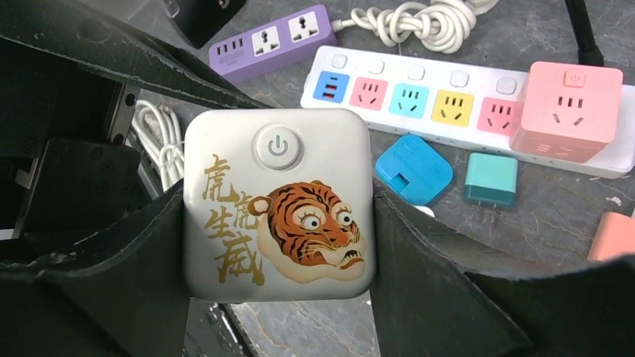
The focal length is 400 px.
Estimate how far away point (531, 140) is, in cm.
31.5
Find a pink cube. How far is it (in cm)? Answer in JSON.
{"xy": [572, 109], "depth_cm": 29.3}
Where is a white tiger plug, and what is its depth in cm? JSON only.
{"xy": [278, 201], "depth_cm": 11.1}
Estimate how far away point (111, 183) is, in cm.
18.2
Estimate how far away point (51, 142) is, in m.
0.153
